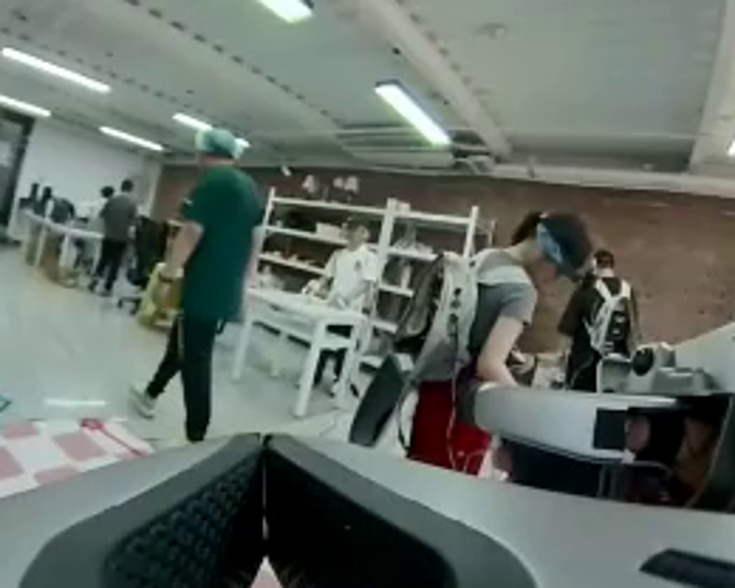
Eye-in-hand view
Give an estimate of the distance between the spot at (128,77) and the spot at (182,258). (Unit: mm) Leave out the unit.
3930
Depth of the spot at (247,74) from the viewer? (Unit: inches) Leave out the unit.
150.2
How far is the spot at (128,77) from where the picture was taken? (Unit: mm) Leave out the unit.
4169
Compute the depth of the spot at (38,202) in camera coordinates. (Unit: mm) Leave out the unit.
3976
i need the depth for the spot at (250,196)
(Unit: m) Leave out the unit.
1.899
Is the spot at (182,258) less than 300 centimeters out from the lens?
Yep.
